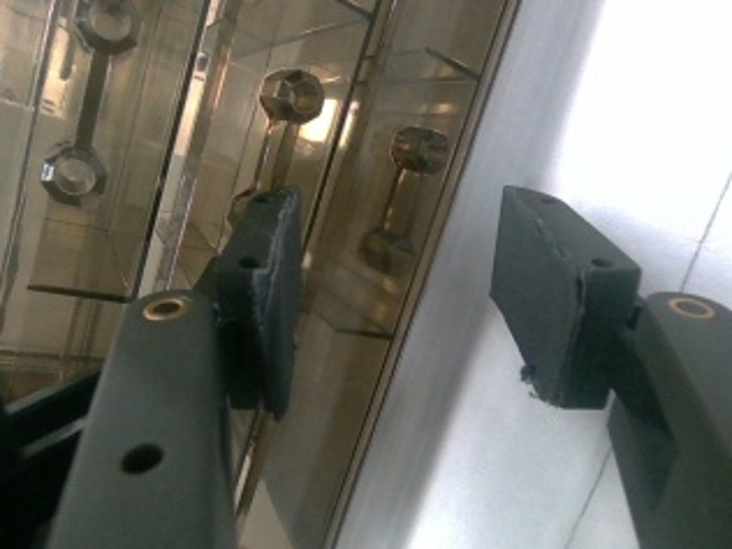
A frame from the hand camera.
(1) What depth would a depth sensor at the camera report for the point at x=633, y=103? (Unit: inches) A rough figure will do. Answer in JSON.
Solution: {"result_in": 4}
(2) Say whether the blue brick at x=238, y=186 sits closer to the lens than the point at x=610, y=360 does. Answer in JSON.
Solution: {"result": null}
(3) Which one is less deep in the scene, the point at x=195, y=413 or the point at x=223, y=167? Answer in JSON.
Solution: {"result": "point at x=195, y=413"}
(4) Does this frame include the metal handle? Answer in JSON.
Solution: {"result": true}
